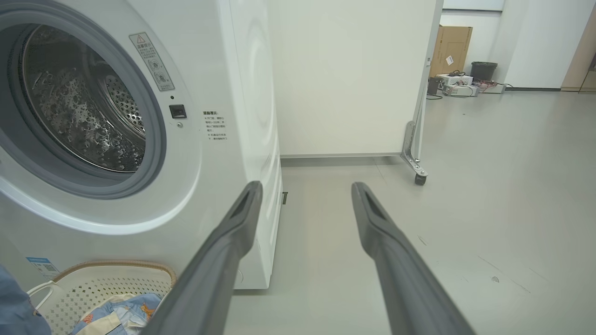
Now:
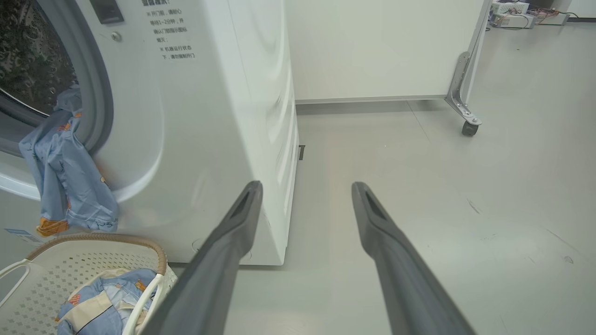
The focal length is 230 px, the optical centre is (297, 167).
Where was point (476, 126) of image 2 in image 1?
[424, 177]
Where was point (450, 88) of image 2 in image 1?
[403, 147]
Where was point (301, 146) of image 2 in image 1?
[285, 192]
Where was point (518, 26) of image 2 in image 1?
[465, 94]
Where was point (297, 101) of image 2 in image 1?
[281, 156]
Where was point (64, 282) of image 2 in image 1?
[76, 306]
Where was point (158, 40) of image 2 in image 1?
[208, 130]
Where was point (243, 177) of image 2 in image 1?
hidden
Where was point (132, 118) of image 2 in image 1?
[175, 170]
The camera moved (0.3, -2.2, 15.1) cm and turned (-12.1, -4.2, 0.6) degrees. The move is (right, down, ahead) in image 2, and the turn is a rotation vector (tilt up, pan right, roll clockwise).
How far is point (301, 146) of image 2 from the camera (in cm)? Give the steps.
In image 1: (285, 192)
Lens distortion: small
Without the rotation = (285, 192) rotated by (12.1, 4.2, -0.6) degrees = (302, 143)
Disparity in y = 143 - 146 = -3 px, too small to triangulate
Estimated depth ≈ 81.7 cm
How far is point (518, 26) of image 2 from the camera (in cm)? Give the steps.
In image 1: (465, 94)
Lens distortion: too large to triangulate
Estimated depth ≈ 190.3 cm
